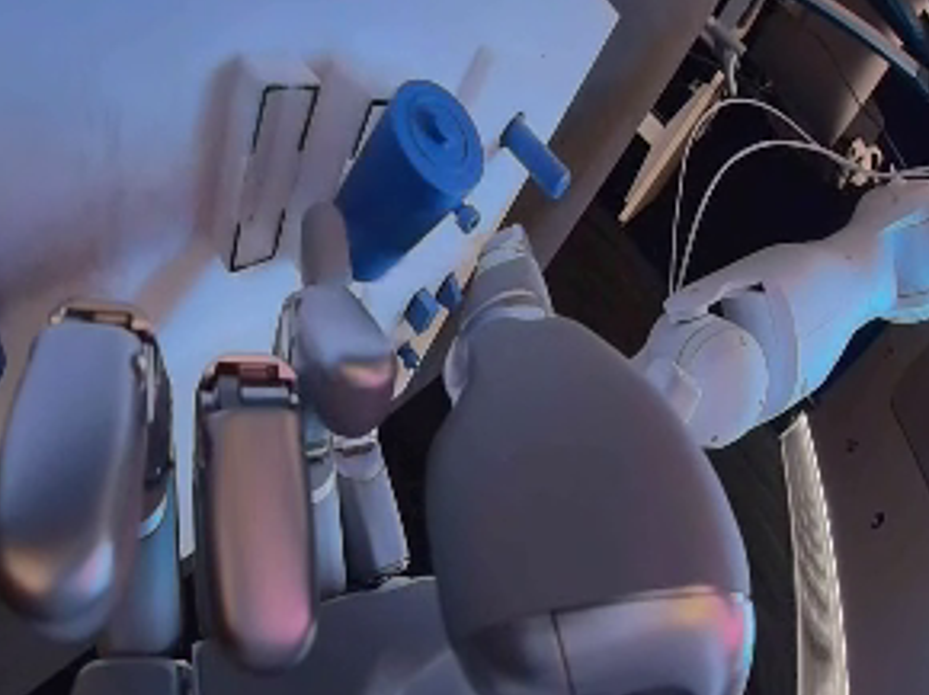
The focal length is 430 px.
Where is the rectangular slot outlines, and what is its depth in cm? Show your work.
Position in the image: (277, 174)
Edge pixels: (249, 267), (293, 83)
Size in pixels = √((293 - 249)² + (267 - 83)²) = 189 px
Actual size ≈ 5.4 cm
Distance from the camera = focal length × actual size / size in pixels = 430 × 5.4 / 189 = 12.3 cm
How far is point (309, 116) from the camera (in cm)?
11.4
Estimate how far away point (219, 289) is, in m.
0.153
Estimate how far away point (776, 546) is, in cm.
166.5
